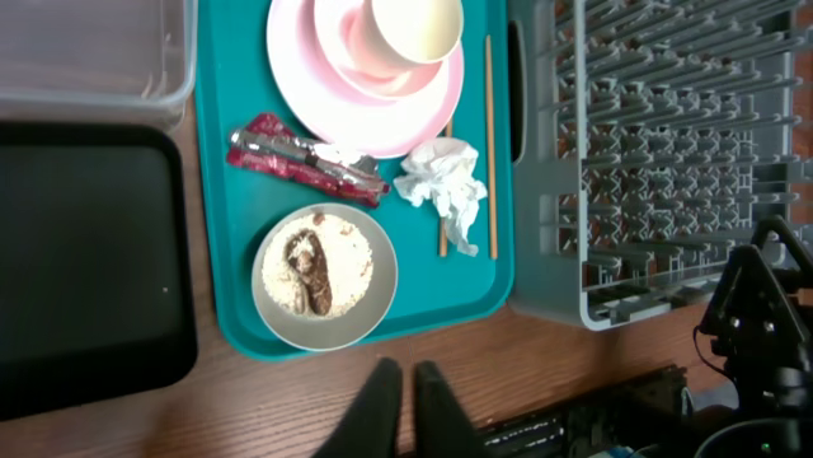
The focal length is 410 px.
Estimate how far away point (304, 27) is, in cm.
35.1
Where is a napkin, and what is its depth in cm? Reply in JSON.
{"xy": [438, 180], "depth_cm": 38.8}
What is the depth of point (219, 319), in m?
0.328
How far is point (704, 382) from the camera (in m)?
0.656
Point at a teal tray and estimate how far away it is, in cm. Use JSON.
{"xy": [455, 286], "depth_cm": 44.2}
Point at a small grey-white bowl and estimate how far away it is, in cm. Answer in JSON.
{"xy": [318, 335], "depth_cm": 34.7}
